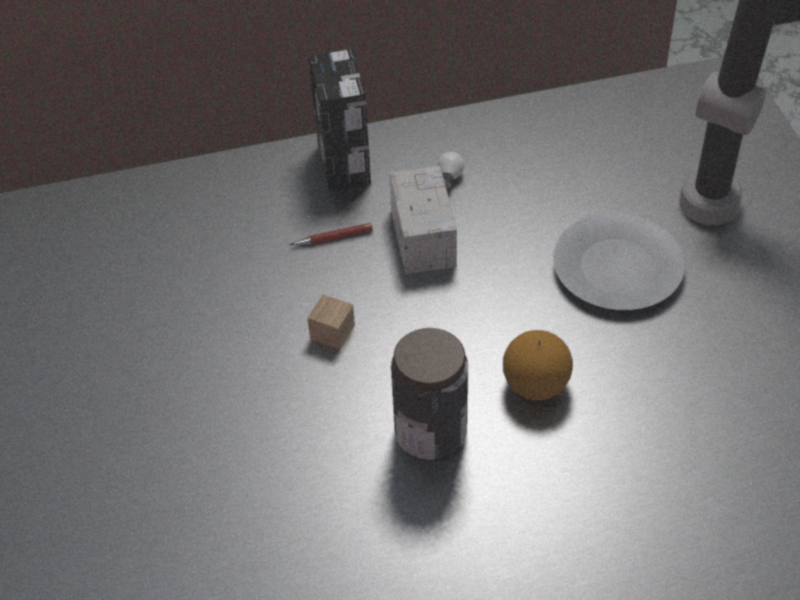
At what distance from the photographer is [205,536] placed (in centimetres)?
145.7

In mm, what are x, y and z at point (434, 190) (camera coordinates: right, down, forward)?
(45, -142, 1696)

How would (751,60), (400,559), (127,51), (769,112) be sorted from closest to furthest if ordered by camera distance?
(400,559) → (751,60) → (769,112) → (127,51)

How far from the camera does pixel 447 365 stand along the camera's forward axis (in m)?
1.416

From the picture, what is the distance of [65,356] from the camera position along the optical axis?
1.628m

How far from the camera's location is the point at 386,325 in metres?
1.645

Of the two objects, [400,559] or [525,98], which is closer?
[400,559]

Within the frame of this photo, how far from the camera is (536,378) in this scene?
1510 millimetres

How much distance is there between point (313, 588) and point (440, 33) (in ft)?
3.445

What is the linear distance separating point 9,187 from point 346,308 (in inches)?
32.18

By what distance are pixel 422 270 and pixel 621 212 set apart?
287mm

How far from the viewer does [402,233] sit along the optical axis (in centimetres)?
165.7

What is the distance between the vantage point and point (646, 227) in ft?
5.646

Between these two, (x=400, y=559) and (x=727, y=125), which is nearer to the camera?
(x=400, y=559)

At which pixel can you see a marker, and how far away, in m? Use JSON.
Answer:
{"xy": [335, 234], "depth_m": 1.733}

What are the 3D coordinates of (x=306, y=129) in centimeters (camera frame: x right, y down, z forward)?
(-15.9, -28.9, 221.6)

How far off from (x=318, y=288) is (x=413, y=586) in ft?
1.456

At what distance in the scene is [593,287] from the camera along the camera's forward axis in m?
1.667
